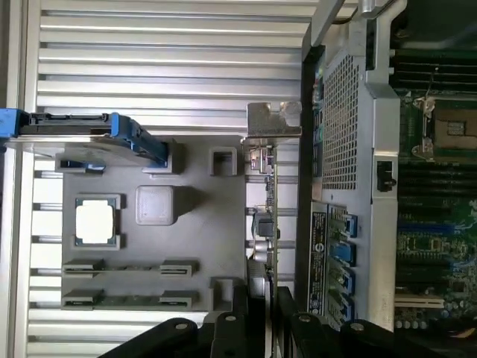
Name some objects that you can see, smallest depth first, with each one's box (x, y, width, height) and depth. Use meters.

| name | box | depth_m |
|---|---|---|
| silver computer case | [313, 0, 93, 330] | 0.206 |
| green computer motherboard | [391, 50, 86, 288] | 0.334 |
| gray plastic tray | [62, 136, 184, 174] | 0.353 |

